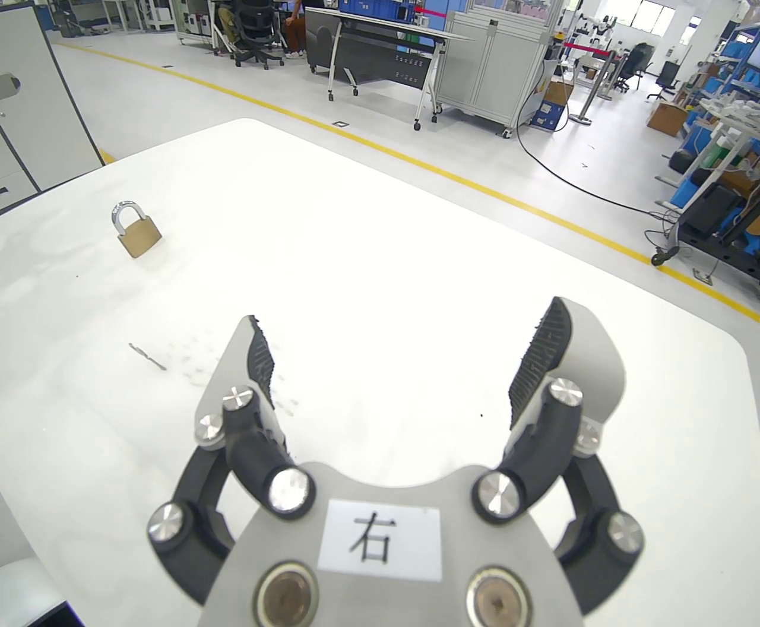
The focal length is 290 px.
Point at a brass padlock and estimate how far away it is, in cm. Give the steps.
Pixel: (141, 234)
Edges: (118, 237), (147, 216)
Size in the image = sqrt((147 - 118)^2 + (237 - 216)^2) = 36 px
Physical size ≈ 4.1 cm
Depth = focal length * physical size / size in the image = 290 * 4.1 / 36 = 33.0 cm
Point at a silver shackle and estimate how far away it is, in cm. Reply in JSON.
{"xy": [122, 205], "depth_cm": 30.8}
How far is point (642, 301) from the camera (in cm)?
36.7
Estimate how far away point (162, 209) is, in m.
0.395
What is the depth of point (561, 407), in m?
0.074
